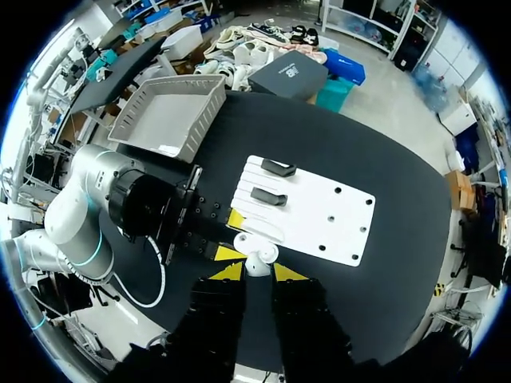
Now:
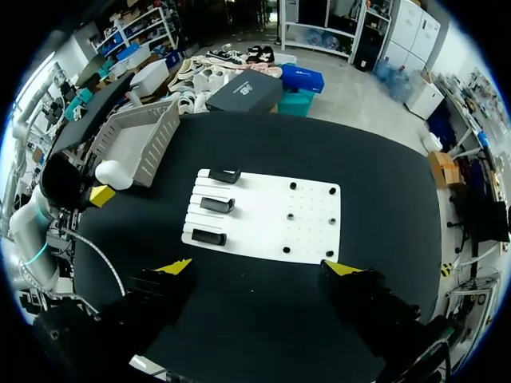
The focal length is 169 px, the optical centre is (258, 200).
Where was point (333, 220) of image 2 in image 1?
[364, 228]
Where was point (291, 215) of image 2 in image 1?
[332, 218]
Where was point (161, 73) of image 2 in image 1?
[195, 39]
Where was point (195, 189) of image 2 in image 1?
[243, 175]
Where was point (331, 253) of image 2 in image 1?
[356, 257]
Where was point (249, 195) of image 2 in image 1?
[298, 191]
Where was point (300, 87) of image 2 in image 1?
[341, 76]
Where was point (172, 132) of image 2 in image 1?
[217, 108]
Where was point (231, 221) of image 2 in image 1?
[279, 213]
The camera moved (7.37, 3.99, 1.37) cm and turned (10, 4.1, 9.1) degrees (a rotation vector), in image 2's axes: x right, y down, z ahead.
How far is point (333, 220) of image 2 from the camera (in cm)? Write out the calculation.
Match in image 1: (364, 228)
Lens distortion: too large to triangulate
Depth by eye ~ 29.1 cm
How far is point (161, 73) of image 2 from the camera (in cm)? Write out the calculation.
Match in image 1: (195, 39)
Lens distortion: too large to triangulate
Depth by eye ~ 109.2 cm
